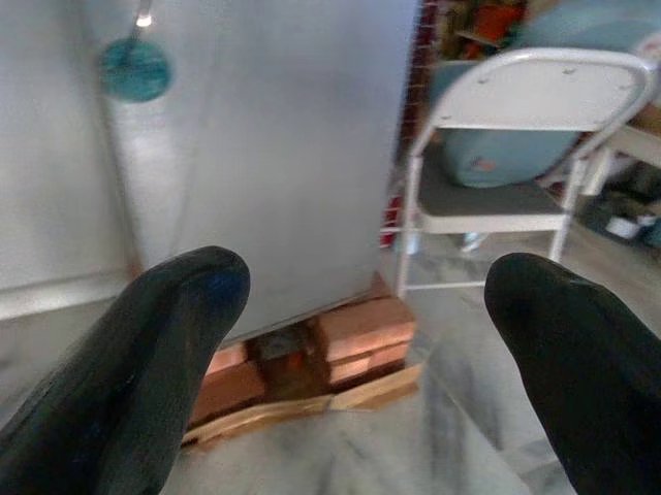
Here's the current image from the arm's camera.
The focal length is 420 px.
Input: I wonder if pixel <222, 107> is further away from the camera than pixel <81, 184>. Write 1 for yes and 0 for no.
Output: 0
Input: Which is nearer to the camera, would you say: pixel <247, 418> or pixel <120, 19>? Answer in a sentence.
Output: Looking at pixel <247, 418> and pixel <120, 19>, the camera sits closer to pixel <120, 19>.
Input: Checking: how far is pixel <66, 91> from my camera right now? No need to be exact. Answer in a sentence.
Output: By my estimate, pixel <66, 91> is 0.80 m from the camera.
Input: Tell me whether pixel <403, 55> is closer to the camera than pixel <400, 438>. Write 1 for yes and 0 for no.
Output: 1
Input: what is distance between pixel <247, 418> and pixel <81, 184>
No need to be exact. Answer in a sentence.
Output: The vector from pixel <247, 418> to pixel <81, 184> has a length of 0.64 m.
